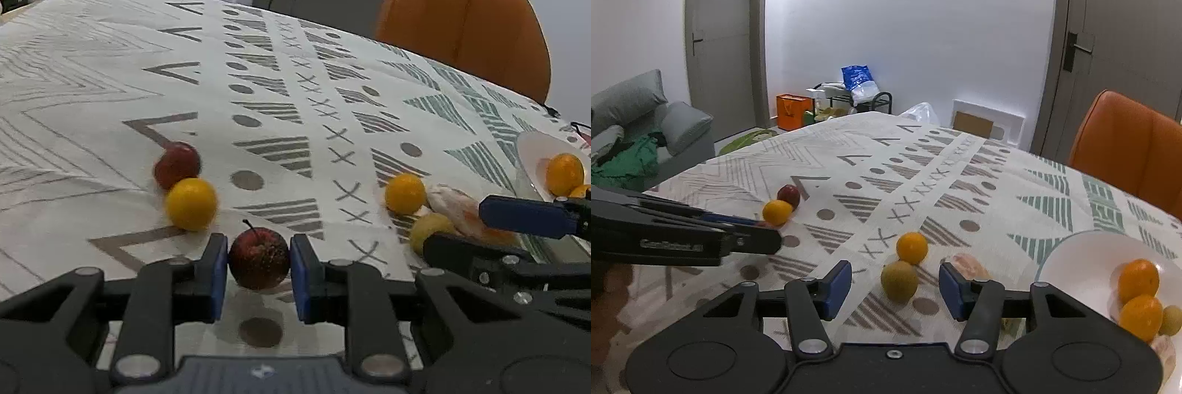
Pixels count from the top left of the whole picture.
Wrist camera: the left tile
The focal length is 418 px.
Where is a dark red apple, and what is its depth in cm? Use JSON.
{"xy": [258, 257], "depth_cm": 13.5}
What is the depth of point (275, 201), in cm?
22.3
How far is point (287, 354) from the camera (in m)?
0.148
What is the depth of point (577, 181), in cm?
28.8
